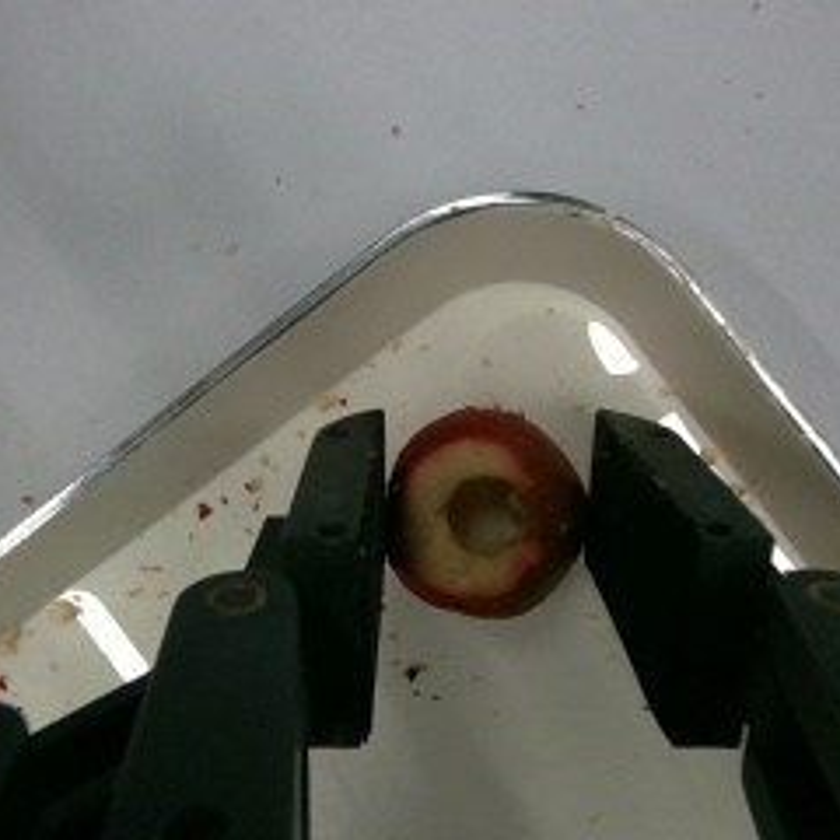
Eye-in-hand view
- Can I get the width of the fruit in centimetres? Digits only.
= 2.1
- What's the distance to the fruit from the camera position in centimetres? Digits only.
= 8.5
- Give me the range from the camera to the tray. (in centimetres) Digits only.
= 12.1
